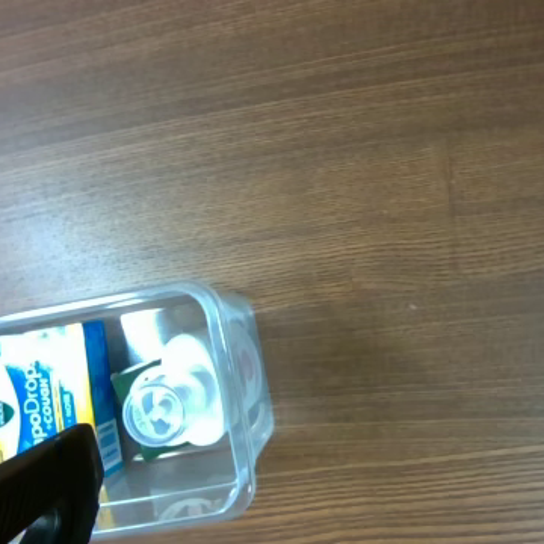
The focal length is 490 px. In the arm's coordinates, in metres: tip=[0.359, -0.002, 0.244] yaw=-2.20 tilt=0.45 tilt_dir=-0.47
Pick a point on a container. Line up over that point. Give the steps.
Container: pixel (182, 485)
Spot straight below the gripper: (377, 326)
Gap right in the picture ≈ -0.145 m
Gap up in the picture ≈ -0.123 m
Picture right, in the arm's axes = (cos(yaw), sin(yaw)) = (cos(-2.20), sin(-2.20)) = (-0.589, -0.808)
Picture up, in the arm's axes = (-sin(yaw), cos(yaw)) = (0.808, -0.589)
Move = gap right × picture right + gap up × picture up = -0.145 × (-0.589, -0.808) + (-0.123) × (0.808, -0.589) = (-0.014, 0.190) m
Target = tip + move = (0.359, -0.002) + (-0.014, 0.190) = (0.345, 0.188) m
Length of the move = √((-0.014)² + 0.190²) = 0.191 m
Lined up already (within 0.02 m)? 0.191 ≥ 0.02, so no
